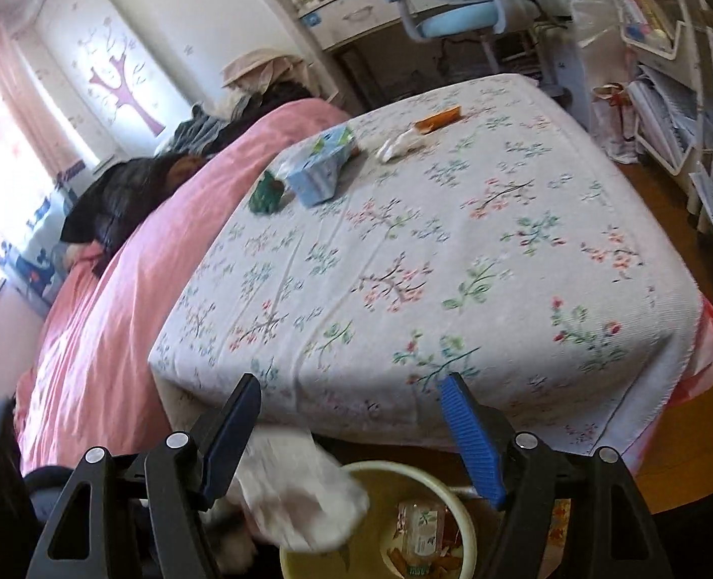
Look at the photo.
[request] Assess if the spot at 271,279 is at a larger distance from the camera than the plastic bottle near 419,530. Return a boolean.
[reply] False
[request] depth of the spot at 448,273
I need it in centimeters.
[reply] About 18.7 centimeters.
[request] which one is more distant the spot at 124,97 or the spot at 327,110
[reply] The spot at 124,97.
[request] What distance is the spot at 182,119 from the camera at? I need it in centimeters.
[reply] About 121.9 centimeters.
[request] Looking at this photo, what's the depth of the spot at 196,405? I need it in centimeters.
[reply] About 33.8 centimeters.
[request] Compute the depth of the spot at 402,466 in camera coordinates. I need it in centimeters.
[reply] About 27.7 centimeters.
